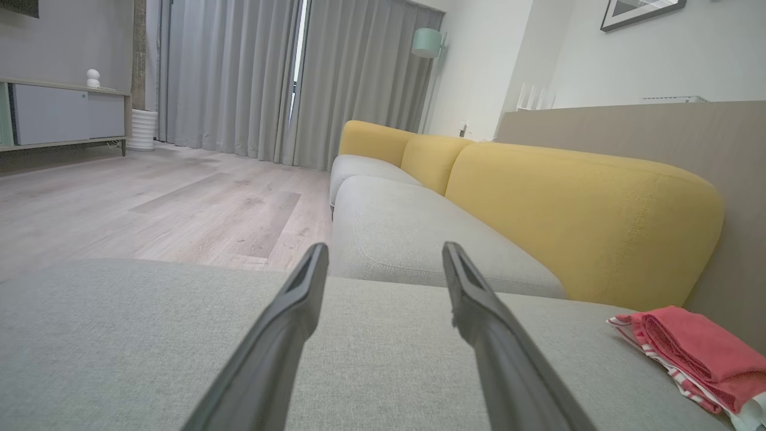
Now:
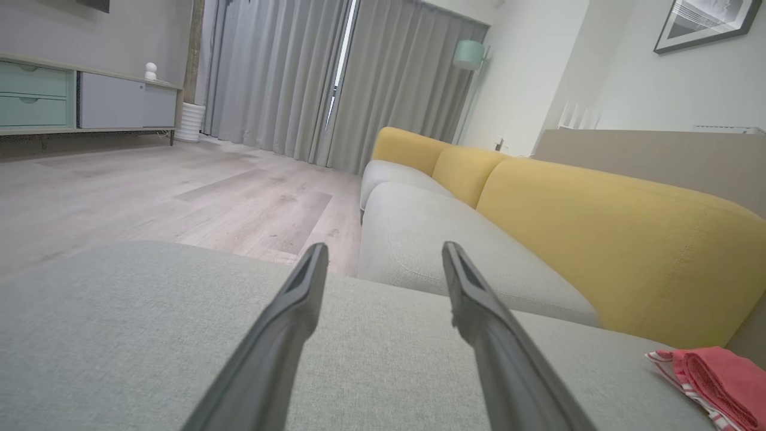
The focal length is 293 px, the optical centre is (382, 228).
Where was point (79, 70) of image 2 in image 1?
[11, 83]
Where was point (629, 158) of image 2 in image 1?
[584, 135]
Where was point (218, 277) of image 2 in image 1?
[168, 290]
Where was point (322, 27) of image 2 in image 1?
[275, 21]
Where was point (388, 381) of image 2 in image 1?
[350, 377]
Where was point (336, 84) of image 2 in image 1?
[295, 79]
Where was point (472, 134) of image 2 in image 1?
[436, 122]
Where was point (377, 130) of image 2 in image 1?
[342, 124]
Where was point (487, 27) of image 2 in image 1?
[442, 14]
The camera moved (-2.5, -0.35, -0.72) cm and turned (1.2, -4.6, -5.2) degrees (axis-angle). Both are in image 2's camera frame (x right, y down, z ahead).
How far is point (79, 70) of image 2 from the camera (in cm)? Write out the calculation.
Same point in image 1: (11, 83)
Lens distortion: too large to triangulate
Depth ≈ 147.7 cm
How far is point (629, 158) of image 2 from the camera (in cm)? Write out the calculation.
Same point in image 1: (584, 135)
Lens distortion: too large to triangulate
Depth ≈ 114.2 cm
